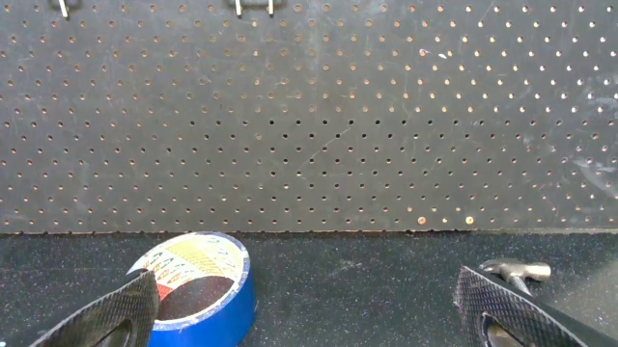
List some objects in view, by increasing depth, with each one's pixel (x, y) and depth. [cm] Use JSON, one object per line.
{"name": "blue tape roll", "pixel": [225, 323], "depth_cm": 21.6}
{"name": "metal hammer", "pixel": [514, 271], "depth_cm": 27.3}
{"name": "black pegboard", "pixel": [154, 115], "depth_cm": 30.5}

